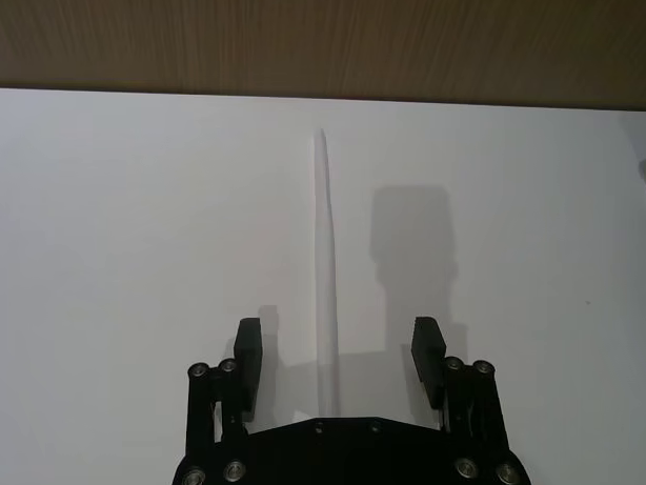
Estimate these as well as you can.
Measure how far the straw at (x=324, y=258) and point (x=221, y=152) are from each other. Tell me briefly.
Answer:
The actual distance between the straw at (x=324, y=258) and point (x=221, y=152) is close to 4.4 in.
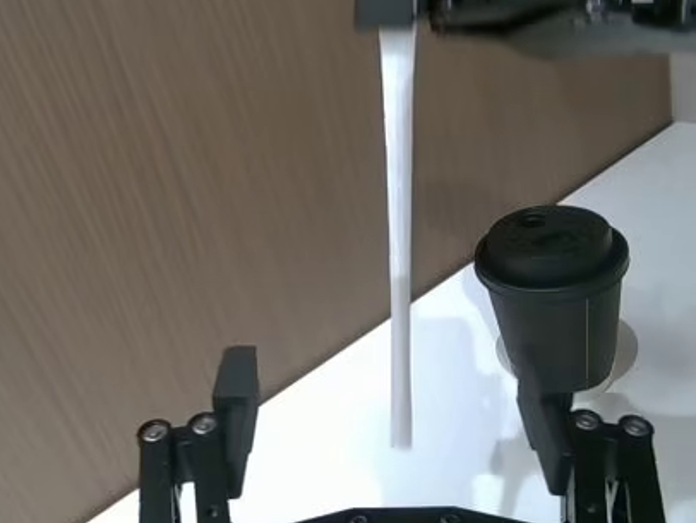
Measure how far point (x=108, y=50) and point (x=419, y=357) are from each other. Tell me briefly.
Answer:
The actual distance between point (x=108, y=50) and point (x=419, y=357) is close to 11.5 in.
